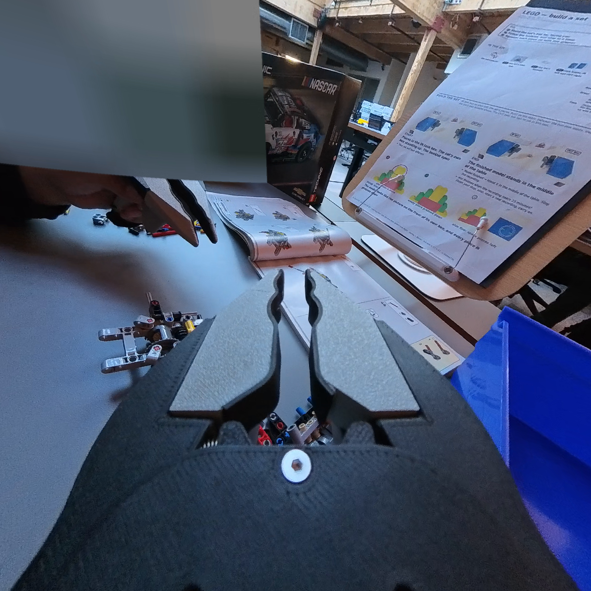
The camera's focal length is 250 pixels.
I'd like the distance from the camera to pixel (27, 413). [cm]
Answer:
Maybe 16.9 cm.
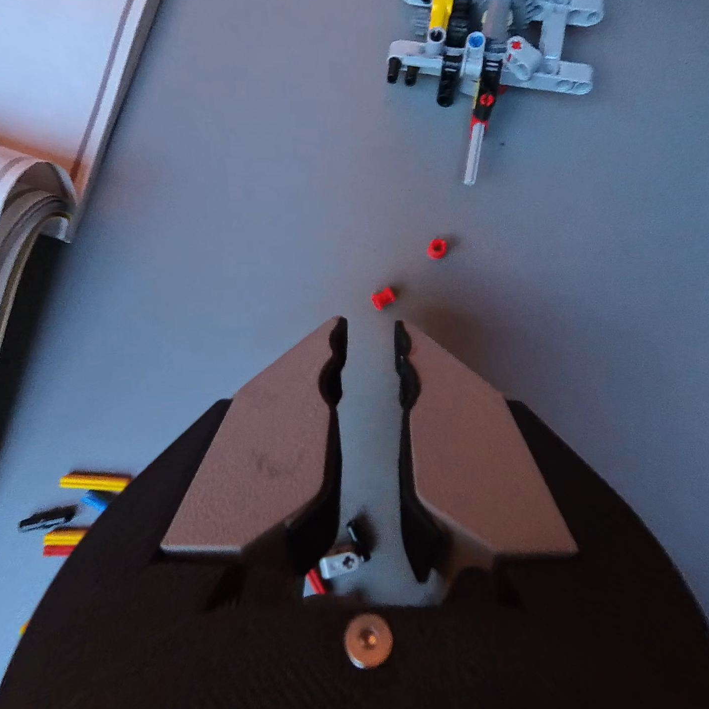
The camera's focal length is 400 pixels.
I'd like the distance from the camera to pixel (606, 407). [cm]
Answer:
Maybe 17.9 cm.
